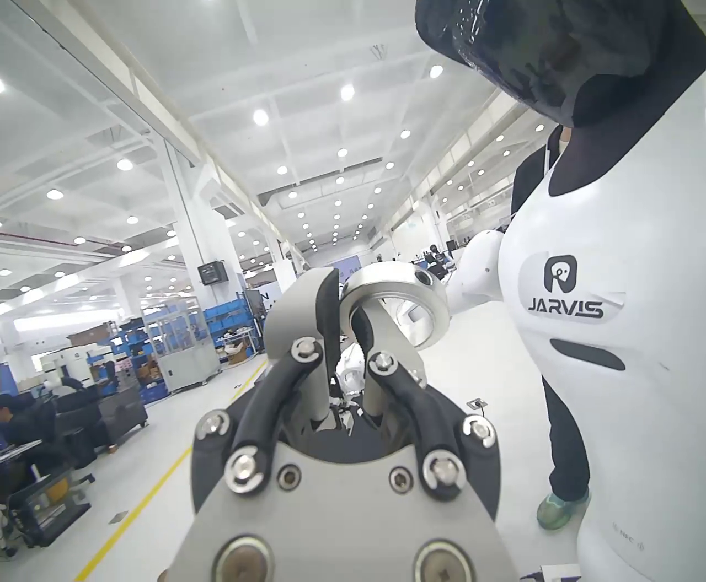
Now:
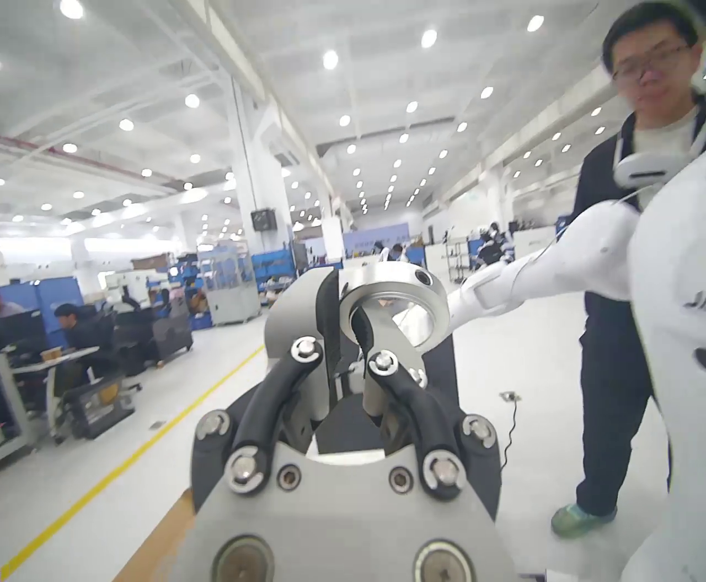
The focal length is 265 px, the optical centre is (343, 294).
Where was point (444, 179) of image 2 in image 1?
[383, 212]
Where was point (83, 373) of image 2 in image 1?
[27, 472]
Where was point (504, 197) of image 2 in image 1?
[438, 221]
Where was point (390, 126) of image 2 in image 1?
[326, 171]
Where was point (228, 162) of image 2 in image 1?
[168, 220]
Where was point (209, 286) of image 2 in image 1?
[159, 351]
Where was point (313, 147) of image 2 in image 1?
[255, 197]
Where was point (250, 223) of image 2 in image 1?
[198, 278]
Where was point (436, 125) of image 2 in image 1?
[367, 166]
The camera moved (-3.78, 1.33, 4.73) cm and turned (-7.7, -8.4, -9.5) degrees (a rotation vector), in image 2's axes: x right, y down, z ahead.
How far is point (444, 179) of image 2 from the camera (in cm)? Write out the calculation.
Match in image 1: (383, 212)
Lens distortion: small
Corrected for the turn = (383, 212) rotated by (7.7, 8.4, 9.5) degrees = (445, 179)
Disparity in x = 445 − 444 = 1 px, too small to triangulate
Estimated depth ≈ 757.5 cm
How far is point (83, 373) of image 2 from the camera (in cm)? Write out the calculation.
Match in image 1: (27, 472)
Lens distortion: too large to triangulate
Estimated depth ≈ 254.7 cm
